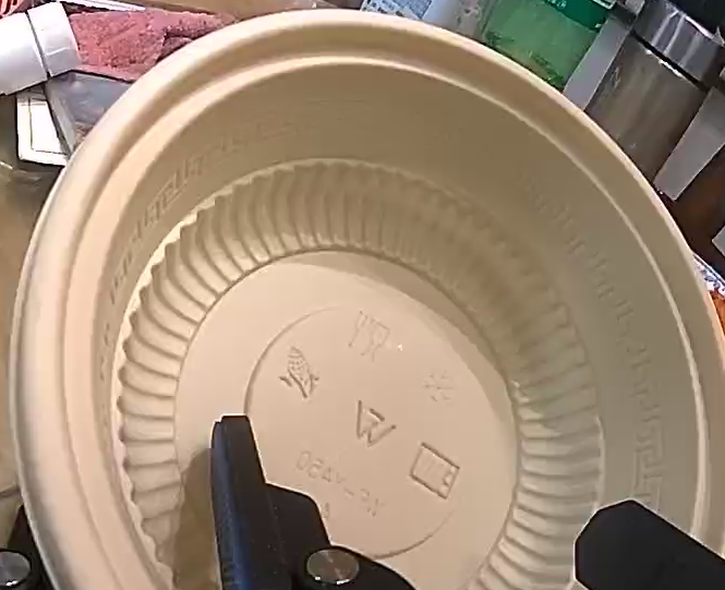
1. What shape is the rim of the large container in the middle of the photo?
Round
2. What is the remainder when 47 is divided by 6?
The remainder is 5.
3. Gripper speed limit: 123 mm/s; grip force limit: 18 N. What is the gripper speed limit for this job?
123 mm/s
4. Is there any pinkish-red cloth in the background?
Yes, a pinkish-red cloth can be seen near the top left.
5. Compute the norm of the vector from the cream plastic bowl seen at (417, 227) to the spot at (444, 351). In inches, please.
1.2
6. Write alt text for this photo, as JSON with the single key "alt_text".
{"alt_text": "A cream bowl with a ribbed lower wall and embossed symbols on its base, with black gripper parts in front of it."}
